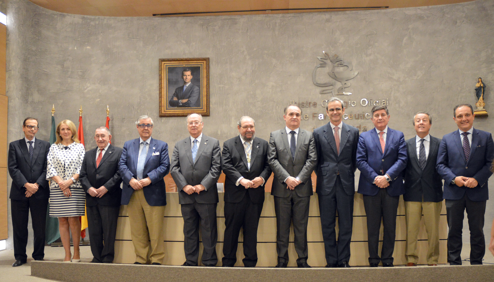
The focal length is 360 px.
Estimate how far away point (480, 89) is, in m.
5.80
